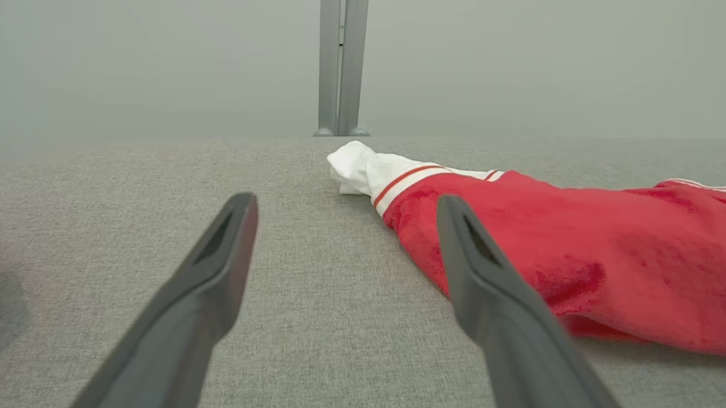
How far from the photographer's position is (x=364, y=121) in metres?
0.801

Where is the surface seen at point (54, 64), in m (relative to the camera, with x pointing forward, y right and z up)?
(0.641, -0.490, 0.222)

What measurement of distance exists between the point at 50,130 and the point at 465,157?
0.690 metres

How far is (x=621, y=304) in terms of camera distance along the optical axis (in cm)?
22.3

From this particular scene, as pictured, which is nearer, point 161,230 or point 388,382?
point 388,382

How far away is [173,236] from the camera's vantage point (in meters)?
0.294

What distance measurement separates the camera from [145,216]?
0.312 meters

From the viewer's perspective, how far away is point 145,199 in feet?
1.084

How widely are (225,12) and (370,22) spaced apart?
0.761 feet

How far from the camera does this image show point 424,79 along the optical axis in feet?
2.546

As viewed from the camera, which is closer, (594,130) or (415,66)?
(415,66)

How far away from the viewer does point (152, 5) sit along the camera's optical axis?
2.053 ft

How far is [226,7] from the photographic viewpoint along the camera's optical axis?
0.650 meters

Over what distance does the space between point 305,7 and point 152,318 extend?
69.2cm

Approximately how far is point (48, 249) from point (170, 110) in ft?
1.635

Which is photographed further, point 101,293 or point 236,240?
point 101,293

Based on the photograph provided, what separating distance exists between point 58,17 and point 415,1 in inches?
21.91

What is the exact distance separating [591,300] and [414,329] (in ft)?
0.295

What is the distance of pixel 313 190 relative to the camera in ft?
1.172

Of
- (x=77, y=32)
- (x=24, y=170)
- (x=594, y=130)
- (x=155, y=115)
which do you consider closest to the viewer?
(x=24, y=170)

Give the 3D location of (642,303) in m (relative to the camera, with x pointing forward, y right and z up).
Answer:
(0.227, 0.140, -0.050)

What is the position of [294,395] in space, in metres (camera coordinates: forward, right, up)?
(0.210, -0.033, -0.092)

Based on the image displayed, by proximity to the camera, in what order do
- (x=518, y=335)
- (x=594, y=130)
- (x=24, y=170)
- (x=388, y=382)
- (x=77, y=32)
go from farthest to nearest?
1. (x=594, y=130)
2. (x=77, y=32)
3. (x=24, y=170)
4. (x=388, y=382)
5. (x=518, y=335)
